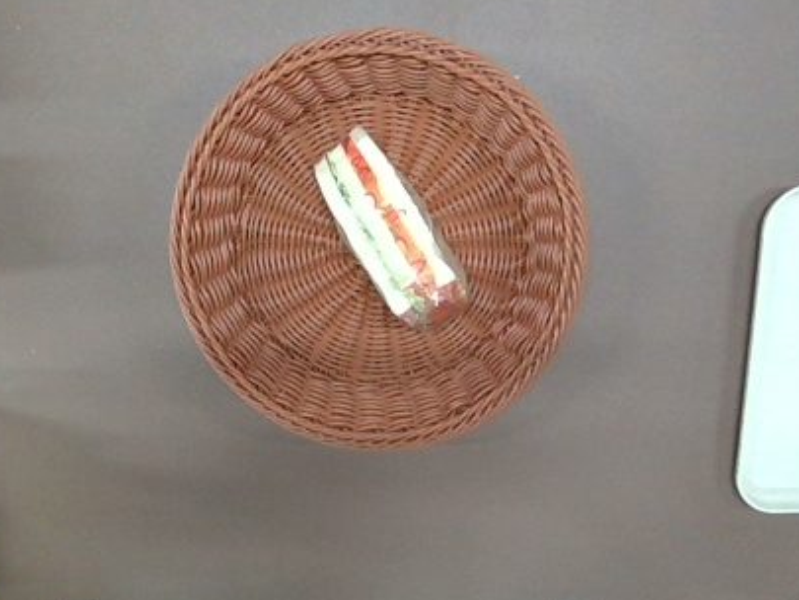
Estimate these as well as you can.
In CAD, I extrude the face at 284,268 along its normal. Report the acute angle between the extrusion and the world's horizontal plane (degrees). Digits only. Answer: 89
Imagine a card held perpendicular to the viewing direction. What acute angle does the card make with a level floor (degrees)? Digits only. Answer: 9
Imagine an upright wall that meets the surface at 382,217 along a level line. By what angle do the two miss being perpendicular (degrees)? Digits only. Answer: 40
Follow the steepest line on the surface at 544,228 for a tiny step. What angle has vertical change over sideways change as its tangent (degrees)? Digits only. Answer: 62
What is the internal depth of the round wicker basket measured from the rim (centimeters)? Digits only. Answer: 5
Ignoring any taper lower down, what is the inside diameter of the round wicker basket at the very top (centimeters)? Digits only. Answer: 27
